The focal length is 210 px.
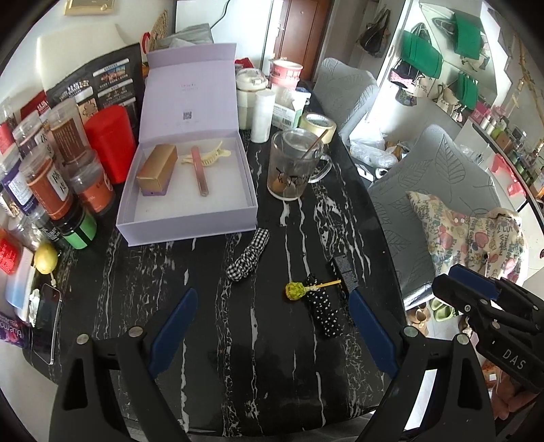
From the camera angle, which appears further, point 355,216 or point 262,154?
point 262,154

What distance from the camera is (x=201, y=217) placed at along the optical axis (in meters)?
0.29

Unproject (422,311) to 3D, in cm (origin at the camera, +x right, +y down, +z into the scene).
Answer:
(93.6, 50.5, 96.3)

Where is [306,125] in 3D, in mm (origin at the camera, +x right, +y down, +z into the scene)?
(96, -284, 512)

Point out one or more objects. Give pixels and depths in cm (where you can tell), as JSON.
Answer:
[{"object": "pink stick", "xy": [200, 170], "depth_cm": 37.8}, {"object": "phone", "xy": [48, 326]}, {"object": "dark flat bar", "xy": [344, 274], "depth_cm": 30.7}, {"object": "red tin", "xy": [109, 143], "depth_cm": 27.7}, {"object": "gold block", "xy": [157, 170], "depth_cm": 31.9}, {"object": "open lilac box", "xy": [190, 207], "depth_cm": 35.1}]

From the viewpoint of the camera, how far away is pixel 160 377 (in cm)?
19.9

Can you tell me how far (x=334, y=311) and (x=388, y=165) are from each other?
180.5 cm

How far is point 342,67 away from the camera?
65.6cm

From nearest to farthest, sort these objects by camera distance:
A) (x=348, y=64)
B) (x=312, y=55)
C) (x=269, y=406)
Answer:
(x=269, y=406)
(x=348, y=64)
(x=312, y=55)

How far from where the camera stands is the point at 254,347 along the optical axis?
9.75 inches

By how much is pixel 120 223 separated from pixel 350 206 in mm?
433

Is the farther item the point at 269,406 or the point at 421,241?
the point at 421,241

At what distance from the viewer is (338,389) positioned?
22.2cm

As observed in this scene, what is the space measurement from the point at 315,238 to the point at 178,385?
1.046ft

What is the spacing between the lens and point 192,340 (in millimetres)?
239

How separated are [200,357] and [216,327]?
0.05m

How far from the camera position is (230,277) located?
27.8 centimetres

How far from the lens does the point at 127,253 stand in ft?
0.94
